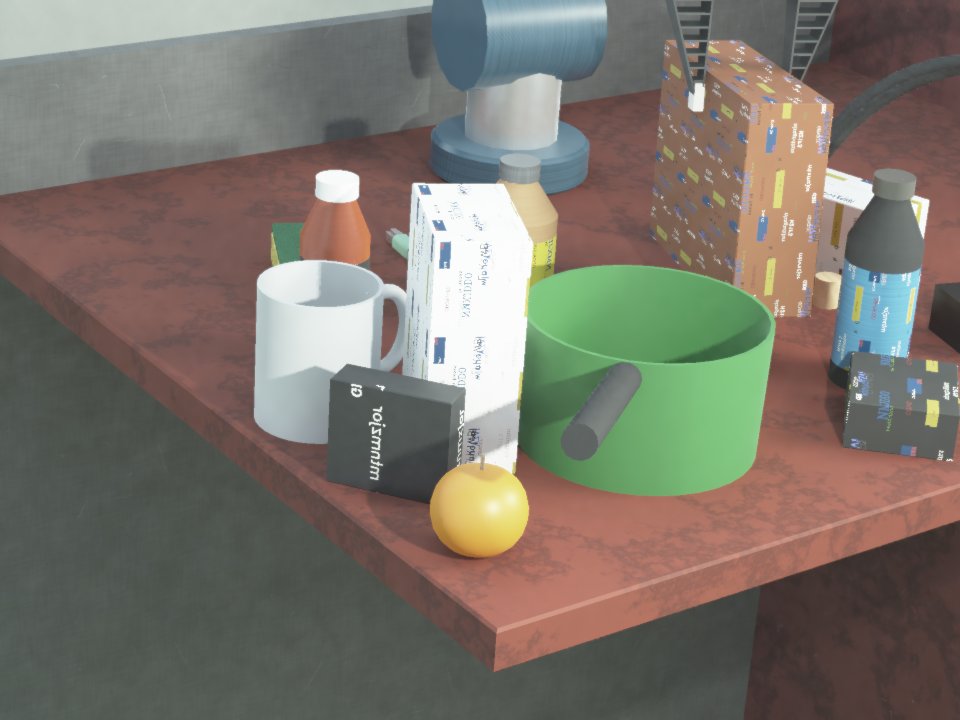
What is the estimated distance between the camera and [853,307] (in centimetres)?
163.1

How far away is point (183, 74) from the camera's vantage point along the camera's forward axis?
6.466 feet

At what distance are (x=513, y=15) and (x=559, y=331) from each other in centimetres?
43.4

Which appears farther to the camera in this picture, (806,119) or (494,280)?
(806,119)

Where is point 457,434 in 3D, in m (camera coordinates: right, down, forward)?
(-0.014, 0.047, 1.443)

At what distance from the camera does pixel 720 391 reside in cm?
146.2

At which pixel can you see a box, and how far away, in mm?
(393, 432), 1440 mm

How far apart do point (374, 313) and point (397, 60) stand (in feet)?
2.106

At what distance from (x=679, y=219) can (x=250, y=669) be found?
0.774m

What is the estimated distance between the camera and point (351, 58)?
2068 millimetres

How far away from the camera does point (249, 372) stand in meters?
1.618

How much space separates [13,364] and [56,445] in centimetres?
9.7

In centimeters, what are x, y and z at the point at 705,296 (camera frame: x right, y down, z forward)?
(15.8, -4.4, 158.6)

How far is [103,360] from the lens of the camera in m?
2.033

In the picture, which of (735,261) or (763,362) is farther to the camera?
(735,261)

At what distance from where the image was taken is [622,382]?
4.576 ft

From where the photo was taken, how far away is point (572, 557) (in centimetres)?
140.0

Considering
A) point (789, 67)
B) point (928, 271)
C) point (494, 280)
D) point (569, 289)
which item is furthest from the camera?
point (928, 271)
